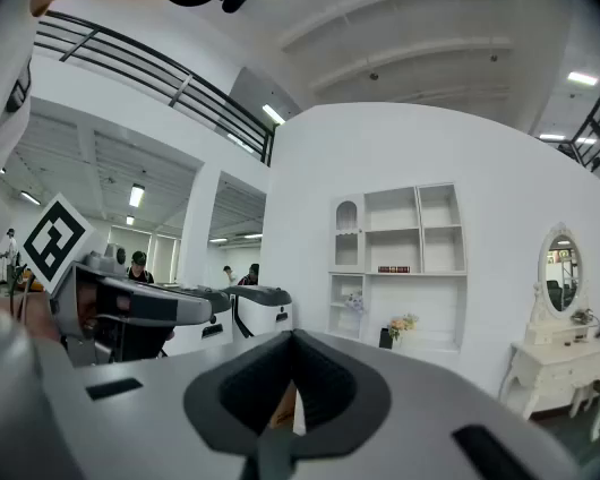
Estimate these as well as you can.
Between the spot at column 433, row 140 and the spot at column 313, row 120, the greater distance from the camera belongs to the spot at column 313, row 120.
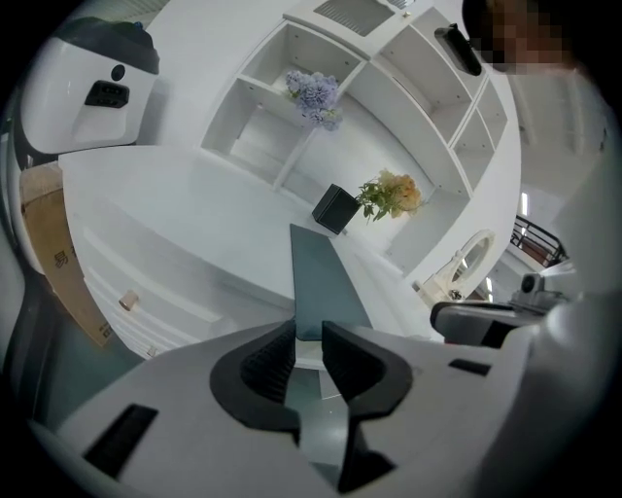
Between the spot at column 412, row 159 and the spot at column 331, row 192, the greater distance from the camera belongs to the spot at column 412, row 159.
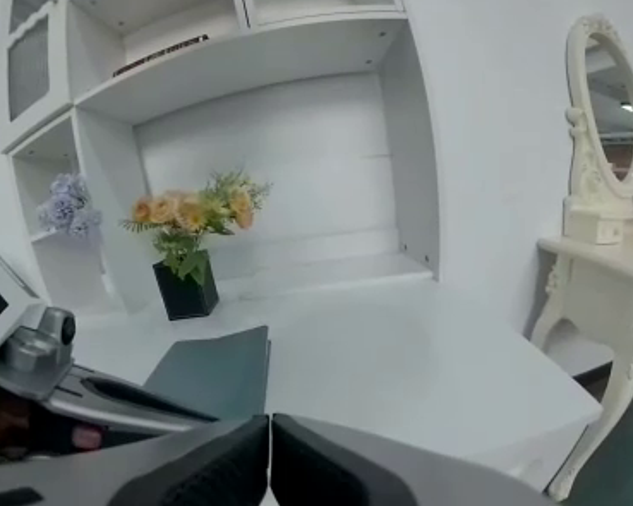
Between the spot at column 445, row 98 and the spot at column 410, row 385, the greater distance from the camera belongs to the spot at column 445, row 98.
